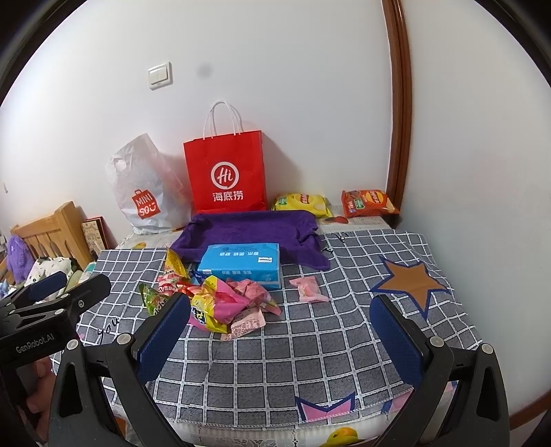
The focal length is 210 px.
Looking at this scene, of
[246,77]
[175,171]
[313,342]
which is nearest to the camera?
[313,342]

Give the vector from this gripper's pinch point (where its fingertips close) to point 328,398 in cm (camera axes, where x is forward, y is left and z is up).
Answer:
(8.7, -6.3, -18.4)

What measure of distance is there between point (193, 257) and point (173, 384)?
0.992 ft

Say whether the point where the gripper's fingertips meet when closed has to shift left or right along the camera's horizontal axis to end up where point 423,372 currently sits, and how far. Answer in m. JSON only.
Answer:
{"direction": "right", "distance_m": 0.051}

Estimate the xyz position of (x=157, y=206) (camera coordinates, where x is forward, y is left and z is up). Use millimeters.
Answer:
(579, 382, 88)

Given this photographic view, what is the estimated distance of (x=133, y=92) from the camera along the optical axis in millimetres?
487

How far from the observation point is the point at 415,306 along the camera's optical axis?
1.055 feet

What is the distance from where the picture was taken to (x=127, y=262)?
1.565 feet

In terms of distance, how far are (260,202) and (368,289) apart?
402 mm

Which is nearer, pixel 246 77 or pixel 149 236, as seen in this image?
pixel 246 77

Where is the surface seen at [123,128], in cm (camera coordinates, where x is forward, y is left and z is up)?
(55.4, 58.2, 39.2)

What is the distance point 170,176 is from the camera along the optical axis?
58.9 centimetres

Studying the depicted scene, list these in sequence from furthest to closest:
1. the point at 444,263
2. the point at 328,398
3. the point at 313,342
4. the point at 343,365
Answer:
the point at 444,263, the point at 313,342, the point at 343,365, the point at 328,398

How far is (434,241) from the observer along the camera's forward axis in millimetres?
517

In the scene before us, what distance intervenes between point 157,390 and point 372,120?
2.906ft

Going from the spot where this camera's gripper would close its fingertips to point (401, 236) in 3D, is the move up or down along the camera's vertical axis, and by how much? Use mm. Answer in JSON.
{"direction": "up", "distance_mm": 30}

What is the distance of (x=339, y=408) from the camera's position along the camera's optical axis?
0.201m

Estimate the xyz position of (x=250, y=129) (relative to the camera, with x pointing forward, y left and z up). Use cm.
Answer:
(61.7, 9.5, 33.6)

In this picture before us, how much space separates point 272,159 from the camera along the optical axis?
676 mm

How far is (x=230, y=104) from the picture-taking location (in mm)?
566

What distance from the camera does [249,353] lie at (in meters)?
0.281

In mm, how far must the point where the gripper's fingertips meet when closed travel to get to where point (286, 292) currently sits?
280

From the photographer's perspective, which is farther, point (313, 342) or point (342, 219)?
point (342, 219)

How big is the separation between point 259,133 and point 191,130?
0.253 metres

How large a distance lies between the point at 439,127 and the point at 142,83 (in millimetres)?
954

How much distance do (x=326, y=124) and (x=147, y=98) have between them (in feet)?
2.063

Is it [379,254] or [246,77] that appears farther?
[246,77]
